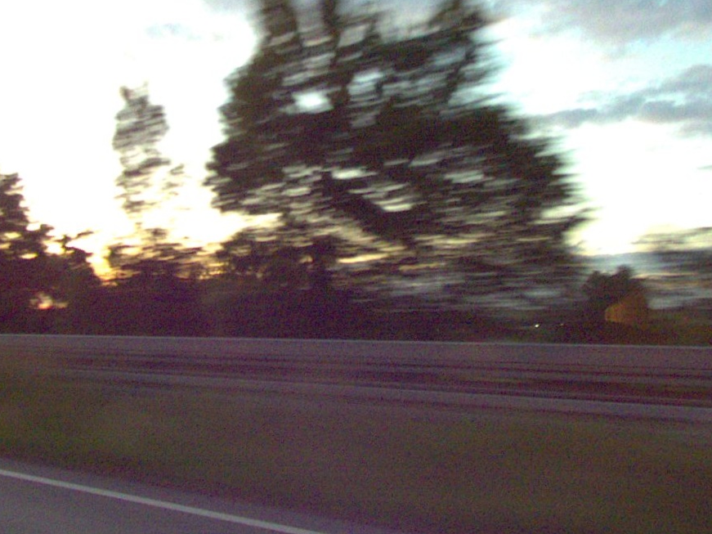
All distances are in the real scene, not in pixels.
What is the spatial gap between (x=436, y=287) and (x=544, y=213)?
3.46 meters

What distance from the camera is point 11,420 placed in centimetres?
849

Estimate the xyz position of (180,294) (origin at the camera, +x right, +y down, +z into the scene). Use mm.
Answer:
(-5808, 888, 26635)

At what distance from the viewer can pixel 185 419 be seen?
27.7ft

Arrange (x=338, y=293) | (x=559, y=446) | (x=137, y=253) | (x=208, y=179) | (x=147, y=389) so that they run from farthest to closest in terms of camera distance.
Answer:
(x=137, y=253)
(x=208, y=179)
(x=338, y=293)
(x=147, y=389)
(x=559, y=446)

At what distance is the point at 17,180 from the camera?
33987mm

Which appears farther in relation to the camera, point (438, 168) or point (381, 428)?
point (438, 168)

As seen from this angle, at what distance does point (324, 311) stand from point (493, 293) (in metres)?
4.88

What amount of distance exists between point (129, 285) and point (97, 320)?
7.66 feet

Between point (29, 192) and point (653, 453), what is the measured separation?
29.9 meters

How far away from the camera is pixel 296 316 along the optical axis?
24323 mm

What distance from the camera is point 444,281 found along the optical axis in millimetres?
22270

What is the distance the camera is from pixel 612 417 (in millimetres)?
7713

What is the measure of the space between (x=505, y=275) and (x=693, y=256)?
4.14 metres

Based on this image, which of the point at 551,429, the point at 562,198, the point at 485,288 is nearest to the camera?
the point at 551,429

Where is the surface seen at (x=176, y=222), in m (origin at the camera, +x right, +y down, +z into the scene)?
(-6.16, -1.53, 27.64)

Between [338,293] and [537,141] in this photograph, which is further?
[338,293]

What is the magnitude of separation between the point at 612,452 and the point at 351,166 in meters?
16.1

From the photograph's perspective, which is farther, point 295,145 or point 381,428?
point 295,145

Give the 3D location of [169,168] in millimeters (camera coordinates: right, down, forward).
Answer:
(-6117, -3200, 26469)

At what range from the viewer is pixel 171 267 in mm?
26555

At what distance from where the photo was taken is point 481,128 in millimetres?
19634

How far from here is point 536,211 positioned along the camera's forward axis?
21.2 metres
